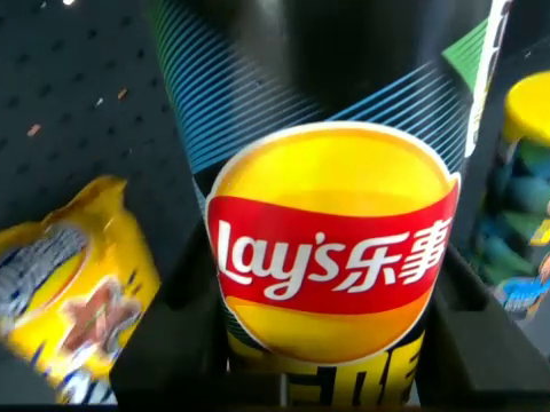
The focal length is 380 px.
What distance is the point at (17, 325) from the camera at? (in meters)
0.290

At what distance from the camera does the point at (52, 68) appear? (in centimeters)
29.6

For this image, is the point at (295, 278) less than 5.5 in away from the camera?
Yep.

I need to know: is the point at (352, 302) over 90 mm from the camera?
Nope.

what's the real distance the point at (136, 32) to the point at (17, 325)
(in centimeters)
25.3

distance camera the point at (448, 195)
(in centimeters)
5.9

